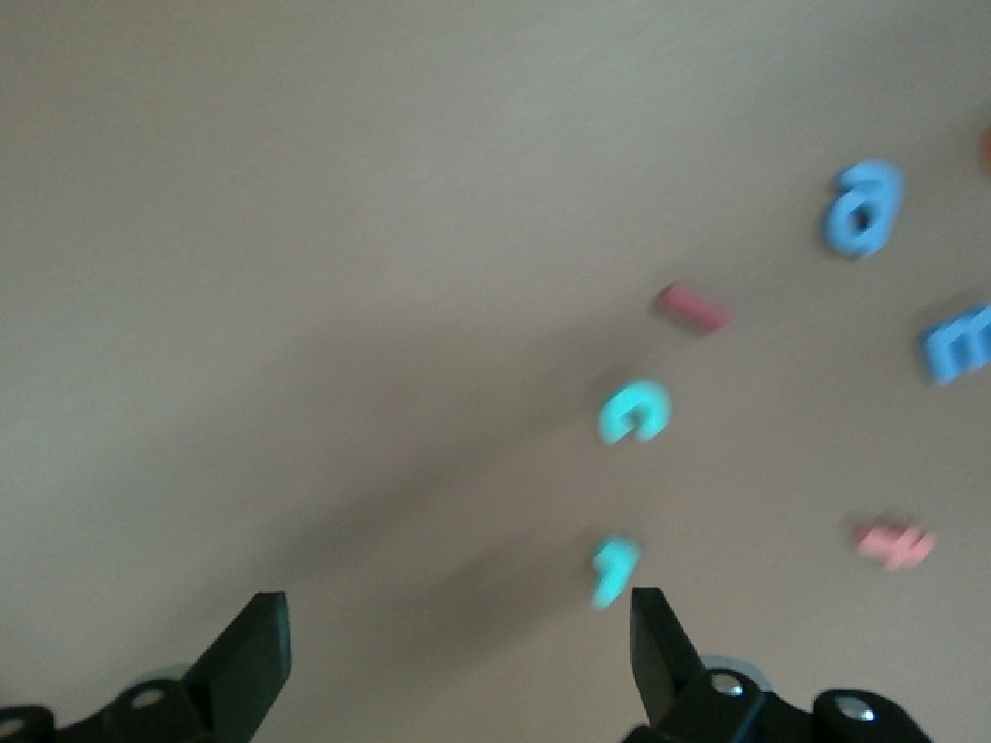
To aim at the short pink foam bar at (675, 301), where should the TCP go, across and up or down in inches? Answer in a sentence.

Shift it 3.2 inches to the right and 3.4 inches up.

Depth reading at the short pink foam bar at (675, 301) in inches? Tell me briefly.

Looks like 9.5 inches.

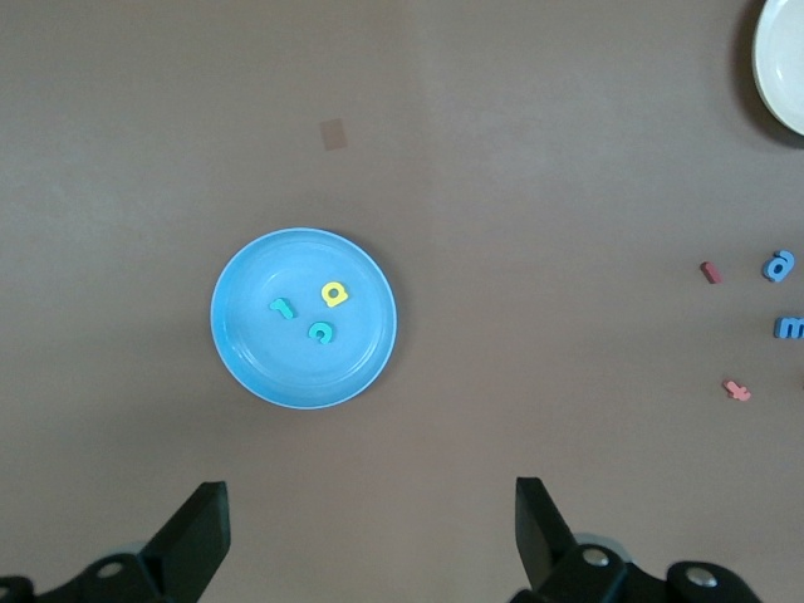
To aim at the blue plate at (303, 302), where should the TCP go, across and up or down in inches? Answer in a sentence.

Shift it 4.0 inches to the left and 1.4 inches up.

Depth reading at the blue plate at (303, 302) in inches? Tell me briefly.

Looks like 21.0 inches.

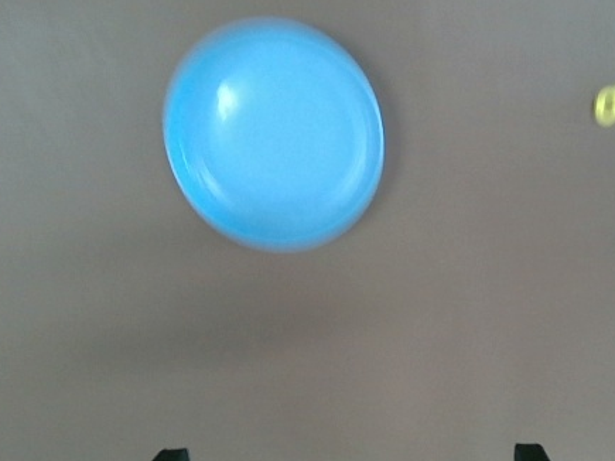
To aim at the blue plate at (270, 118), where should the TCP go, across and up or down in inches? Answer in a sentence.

Shift it 3.9 inches to the left and 6.1 inches up.

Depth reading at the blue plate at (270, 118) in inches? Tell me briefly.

Looks like 19.7 inches.

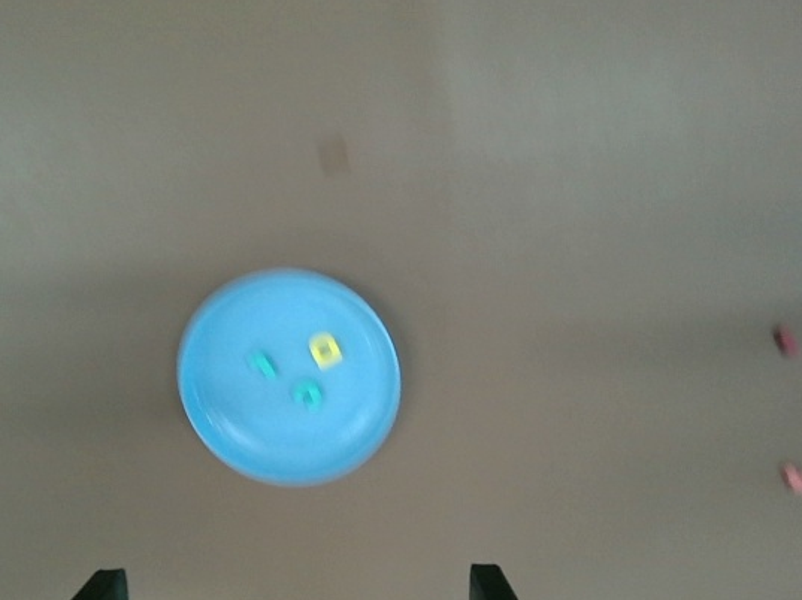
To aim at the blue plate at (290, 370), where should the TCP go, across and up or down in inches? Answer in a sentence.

Shift it 1.4 inches to the left and 0.8 inches up.

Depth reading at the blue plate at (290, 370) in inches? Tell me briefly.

Looks like 21.0 inches.

